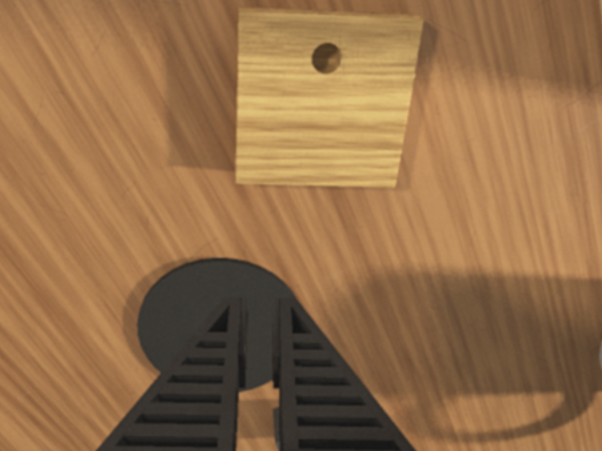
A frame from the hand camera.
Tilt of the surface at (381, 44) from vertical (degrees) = 90°
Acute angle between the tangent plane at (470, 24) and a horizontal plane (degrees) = 0°
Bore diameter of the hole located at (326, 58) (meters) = 0.013m
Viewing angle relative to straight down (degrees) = 28°
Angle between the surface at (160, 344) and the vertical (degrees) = 90°
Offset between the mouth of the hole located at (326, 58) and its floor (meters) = 0.011m
